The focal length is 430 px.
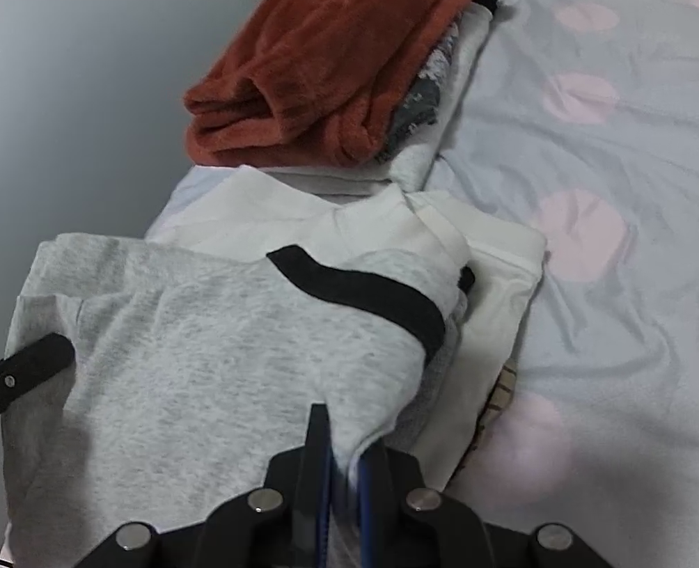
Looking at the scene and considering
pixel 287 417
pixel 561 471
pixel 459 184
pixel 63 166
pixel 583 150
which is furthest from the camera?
pixel 63 166

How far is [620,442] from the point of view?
17.2 centimetres

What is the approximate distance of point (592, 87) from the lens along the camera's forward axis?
289 mm

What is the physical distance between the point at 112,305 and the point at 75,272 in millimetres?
37

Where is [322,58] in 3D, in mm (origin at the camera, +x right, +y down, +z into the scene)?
(-19, -165, 281)

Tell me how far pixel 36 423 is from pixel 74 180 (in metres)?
1.15

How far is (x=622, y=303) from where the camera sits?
0.21 meters

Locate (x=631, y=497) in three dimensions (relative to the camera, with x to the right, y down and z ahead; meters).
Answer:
(0.138, 0.102, 0.155)

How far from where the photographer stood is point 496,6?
40.7 centimetres

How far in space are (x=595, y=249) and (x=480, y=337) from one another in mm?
97

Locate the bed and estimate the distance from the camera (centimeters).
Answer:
(698, 182), 20.6 centimeters

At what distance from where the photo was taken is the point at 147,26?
40.24 inches

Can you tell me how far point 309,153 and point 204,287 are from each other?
0.19 m

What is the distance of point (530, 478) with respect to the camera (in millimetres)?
189

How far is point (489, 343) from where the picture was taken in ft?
0.70

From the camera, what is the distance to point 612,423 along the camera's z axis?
180 mm

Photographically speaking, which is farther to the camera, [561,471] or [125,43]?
[125,43]

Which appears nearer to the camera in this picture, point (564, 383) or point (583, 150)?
point (564, 383)

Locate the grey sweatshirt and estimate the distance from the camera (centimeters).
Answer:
(225,363), 14.0 centimeters
